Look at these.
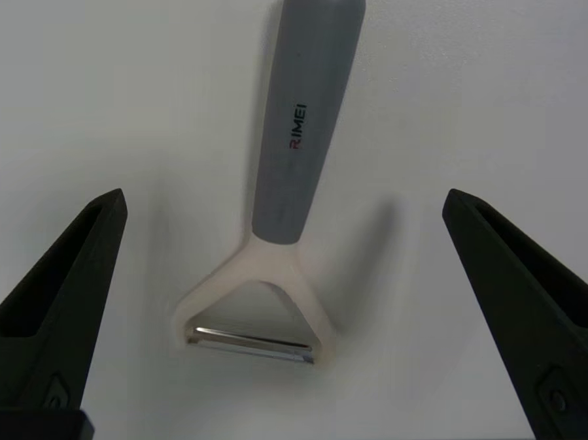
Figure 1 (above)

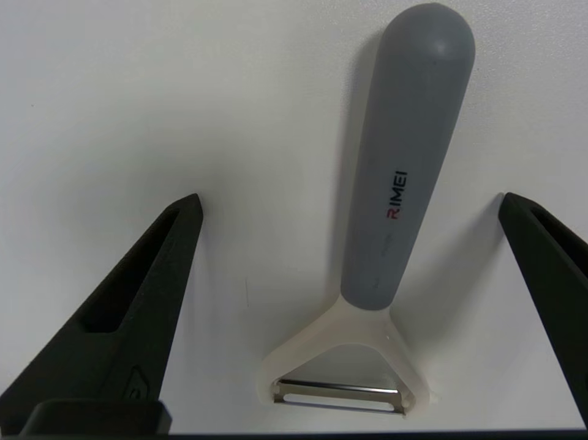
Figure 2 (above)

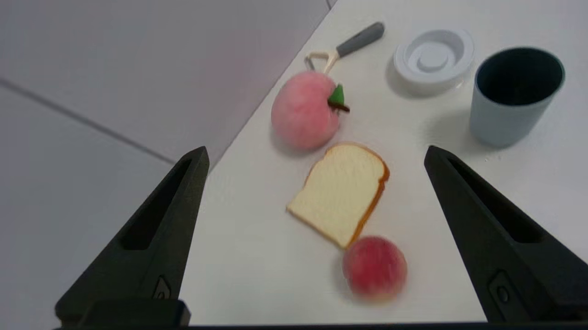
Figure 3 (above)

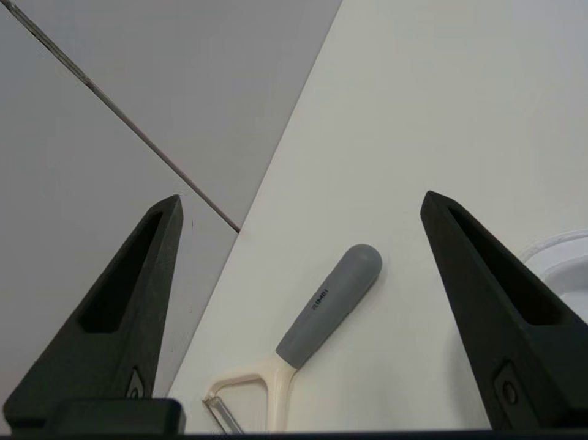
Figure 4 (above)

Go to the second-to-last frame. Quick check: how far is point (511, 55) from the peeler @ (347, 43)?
26.1 cm
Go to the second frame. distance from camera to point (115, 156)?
12.2 cm
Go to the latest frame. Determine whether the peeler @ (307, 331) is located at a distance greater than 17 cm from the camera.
yes
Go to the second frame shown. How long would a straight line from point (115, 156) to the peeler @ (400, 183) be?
8.3 cm
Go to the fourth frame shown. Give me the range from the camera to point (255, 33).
33.6 cm
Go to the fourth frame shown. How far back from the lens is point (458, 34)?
33.9 cm
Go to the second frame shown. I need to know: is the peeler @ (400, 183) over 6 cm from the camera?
yes
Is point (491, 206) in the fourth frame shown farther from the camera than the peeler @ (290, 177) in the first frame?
yes
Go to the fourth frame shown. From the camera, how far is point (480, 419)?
18.7 cm
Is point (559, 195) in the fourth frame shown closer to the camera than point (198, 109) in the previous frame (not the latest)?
yes
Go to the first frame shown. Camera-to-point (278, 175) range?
13.2 cm
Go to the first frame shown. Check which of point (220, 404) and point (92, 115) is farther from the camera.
point (220, 404)
